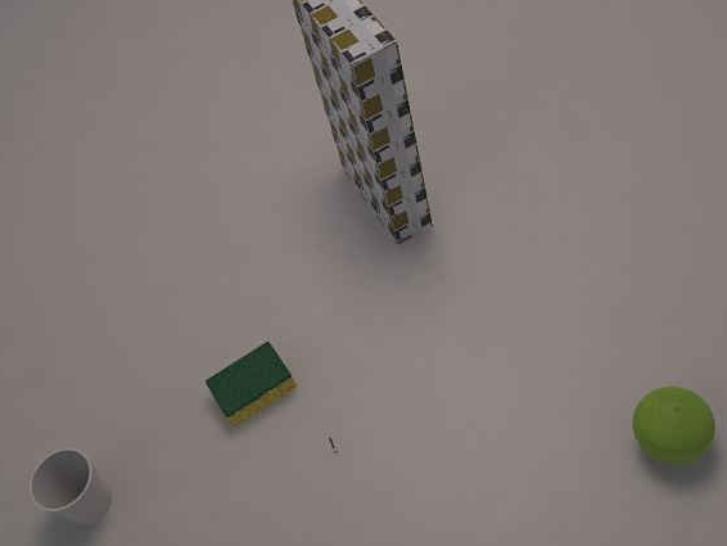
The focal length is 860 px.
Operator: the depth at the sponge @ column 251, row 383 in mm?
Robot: Close to 1050 mm.
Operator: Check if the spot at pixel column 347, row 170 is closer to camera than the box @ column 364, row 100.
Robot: no
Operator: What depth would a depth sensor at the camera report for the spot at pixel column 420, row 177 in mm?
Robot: About 1095 mm.
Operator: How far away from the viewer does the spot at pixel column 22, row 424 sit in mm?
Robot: About 1119 mm.
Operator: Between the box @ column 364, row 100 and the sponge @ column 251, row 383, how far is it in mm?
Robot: Straight line: 366 mm.
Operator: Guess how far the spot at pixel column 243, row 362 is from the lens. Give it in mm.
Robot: Close to 1069 mm.
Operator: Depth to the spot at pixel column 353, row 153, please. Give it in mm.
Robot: Somewhere near 1138 mm.
